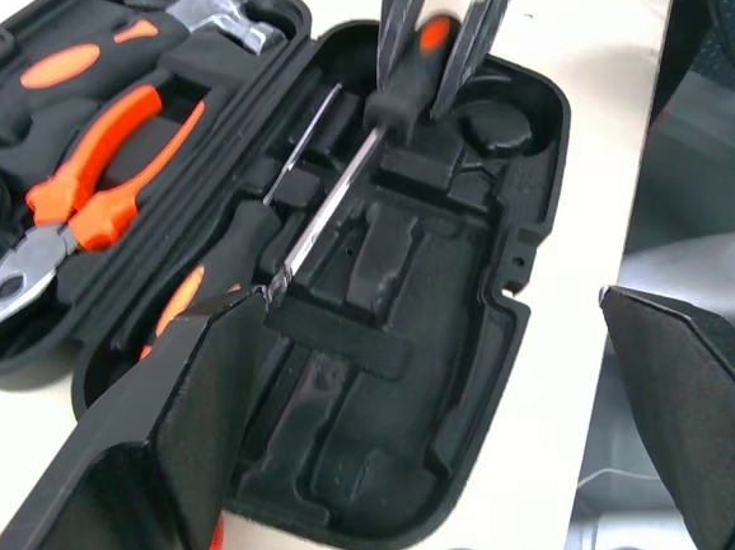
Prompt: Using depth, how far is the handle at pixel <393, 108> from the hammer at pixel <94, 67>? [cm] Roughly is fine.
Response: 15 cm

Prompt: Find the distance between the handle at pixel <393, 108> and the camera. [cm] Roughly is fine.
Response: 22 cm

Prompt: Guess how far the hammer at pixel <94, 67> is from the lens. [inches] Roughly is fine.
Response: 9 in

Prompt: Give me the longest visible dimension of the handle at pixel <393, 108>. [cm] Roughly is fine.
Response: 6 cm

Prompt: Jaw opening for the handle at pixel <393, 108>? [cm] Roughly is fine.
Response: 2 cm

